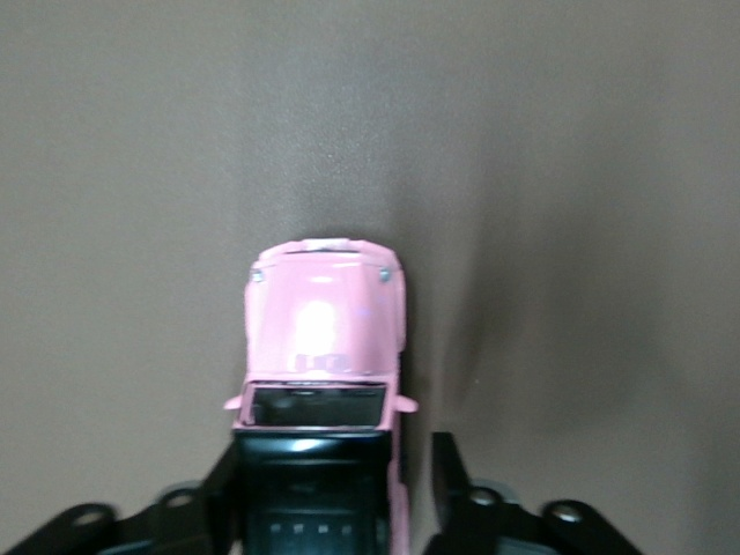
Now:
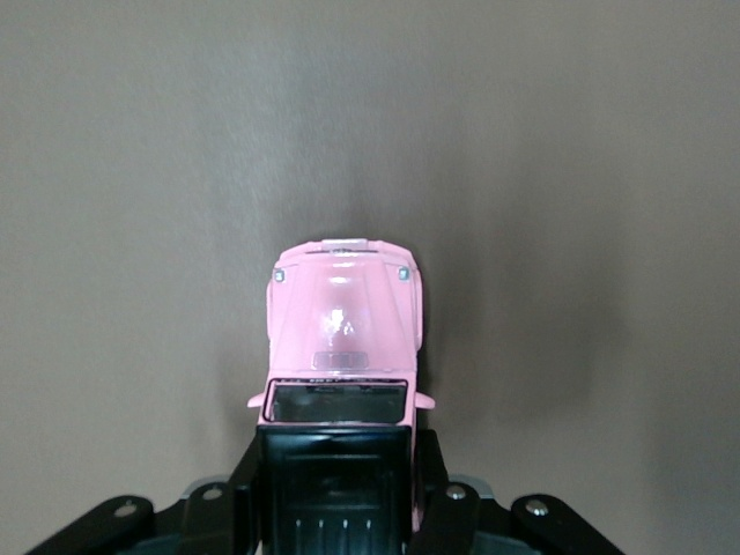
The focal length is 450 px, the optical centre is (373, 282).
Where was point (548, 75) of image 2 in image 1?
[656, 138]
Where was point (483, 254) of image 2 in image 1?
[563, 316]
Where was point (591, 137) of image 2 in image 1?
[694, 206]
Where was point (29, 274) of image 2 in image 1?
[110, 284]
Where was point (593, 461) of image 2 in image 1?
[652, 539]
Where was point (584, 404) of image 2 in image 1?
[649, 479]
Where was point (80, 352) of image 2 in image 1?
[150, 364]
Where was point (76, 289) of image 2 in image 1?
[153, 304]
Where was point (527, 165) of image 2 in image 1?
[622, 230]
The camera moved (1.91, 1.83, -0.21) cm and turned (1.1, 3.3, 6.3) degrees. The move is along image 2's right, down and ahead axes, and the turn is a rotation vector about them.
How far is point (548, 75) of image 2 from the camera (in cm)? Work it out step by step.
In image 1: (656, 138)
Lens distortion: small
With the camera's turn undone = (656, 138) rotated by (-1.1, -3.3, -6.3) degrees = (603, 124)
Shift in x = 603 - 548 = 55 px
Pixels from centre = 603 - 373 = 230 px
Depth = (focal length × move right - pixels from centre × move ahead) / shift = (450 × 1.91 - 230 × (-0.21)) / 55 = (859.5 - (-48.3)) / 55 = 907.8 / 55 = 16.5 cm
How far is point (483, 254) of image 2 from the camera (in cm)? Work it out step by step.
In image 1: (563, 316)
Lens distortion: small
With the camera's turn undone = (563, 316) rotated by (-1.1, -3.3, -6.3) degrees = (536, 305)
Shift in x = 536 - 483 = 53 px
Pixels from centre = 536 - 373 = 163 px
Depth = (focal length × move right - pixels from centre × move ahead) / shift = (450 × 1.91 - 163 × (-0.21)) / 53 = (859.5 - (-34.23)) / 53 = 893.73 / 53 = 16.9 cm
